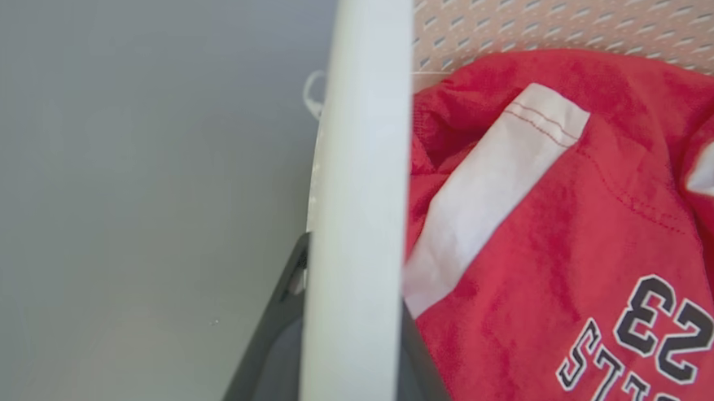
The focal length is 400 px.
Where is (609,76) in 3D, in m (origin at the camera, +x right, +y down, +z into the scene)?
(0.118, -0.058, 0.197)

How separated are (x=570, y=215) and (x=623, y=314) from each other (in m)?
0.04

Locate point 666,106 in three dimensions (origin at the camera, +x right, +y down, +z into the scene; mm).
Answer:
(145, -44, 197)

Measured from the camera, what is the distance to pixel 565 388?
135 mm

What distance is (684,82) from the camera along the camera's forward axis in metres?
0.20

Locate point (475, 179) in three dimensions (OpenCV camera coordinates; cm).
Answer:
(4.2, -0.8, 14.6)

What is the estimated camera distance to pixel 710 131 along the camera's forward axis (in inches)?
6.19

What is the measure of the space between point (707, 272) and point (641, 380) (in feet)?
0.16

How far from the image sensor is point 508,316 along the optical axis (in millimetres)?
138

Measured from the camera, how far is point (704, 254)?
6.01 inches

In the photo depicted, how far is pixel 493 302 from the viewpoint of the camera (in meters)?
0.14

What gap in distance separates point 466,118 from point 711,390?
0.457 ft

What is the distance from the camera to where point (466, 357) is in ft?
0.43

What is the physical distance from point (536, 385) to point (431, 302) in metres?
0.04

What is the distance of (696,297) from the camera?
0.483 feet

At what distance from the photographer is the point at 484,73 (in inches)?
7.65
